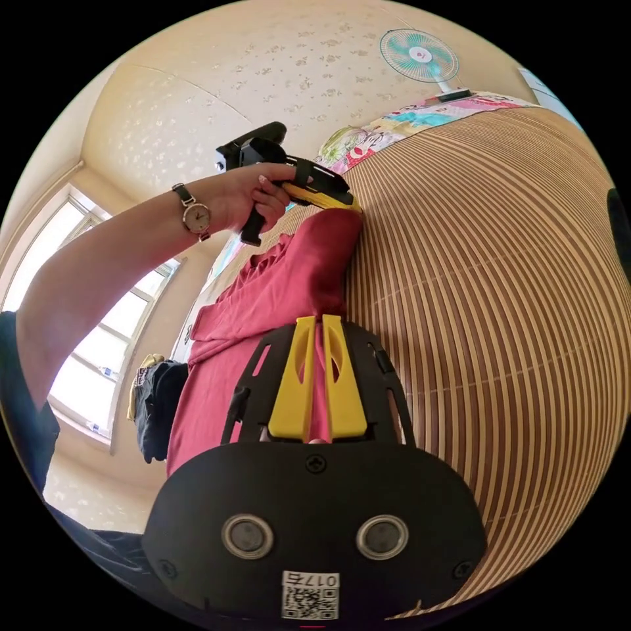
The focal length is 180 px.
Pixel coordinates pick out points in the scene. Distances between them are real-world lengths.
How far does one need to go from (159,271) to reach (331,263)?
2.267 metres

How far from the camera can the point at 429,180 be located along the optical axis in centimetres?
20.6

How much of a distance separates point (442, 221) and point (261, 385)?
24.0cm

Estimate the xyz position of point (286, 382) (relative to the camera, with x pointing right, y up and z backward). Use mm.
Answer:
(-13, -27, -76)

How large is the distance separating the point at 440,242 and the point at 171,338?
1.883 meters

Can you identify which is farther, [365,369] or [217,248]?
[217,248]

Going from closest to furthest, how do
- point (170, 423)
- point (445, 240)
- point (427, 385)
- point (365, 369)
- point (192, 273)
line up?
point (365, 369) < point (427, 385) < point (445, 240) < point (170, 423) < point (192, 273)

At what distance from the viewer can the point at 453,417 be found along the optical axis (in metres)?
0.090

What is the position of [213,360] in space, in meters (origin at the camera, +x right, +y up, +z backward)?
(-0.222, -0.086, -0.355)

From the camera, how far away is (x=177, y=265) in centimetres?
157.3

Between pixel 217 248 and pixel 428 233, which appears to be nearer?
pixel 428 233

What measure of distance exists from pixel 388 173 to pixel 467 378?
40.7 centimetres

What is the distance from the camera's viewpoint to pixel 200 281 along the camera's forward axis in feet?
5.503

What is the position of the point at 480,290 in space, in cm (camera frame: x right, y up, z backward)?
(13.3, 2.5, -11.2)

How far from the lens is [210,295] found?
2.754 feet

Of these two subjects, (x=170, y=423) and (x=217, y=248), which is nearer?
(x=170, y=423)

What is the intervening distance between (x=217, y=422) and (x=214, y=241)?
197.9 cm

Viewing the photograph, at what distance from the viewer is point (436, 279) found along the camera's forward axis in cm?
14.5

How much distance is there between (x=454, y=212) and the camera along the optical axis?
156 mm

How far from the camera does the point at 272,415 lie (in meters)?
0.063

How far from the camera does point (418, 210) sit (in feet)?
0.644

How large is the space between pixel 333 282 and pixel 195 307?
3.820ft

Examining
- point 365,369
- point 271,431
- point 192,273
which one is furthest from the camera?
point 192,273
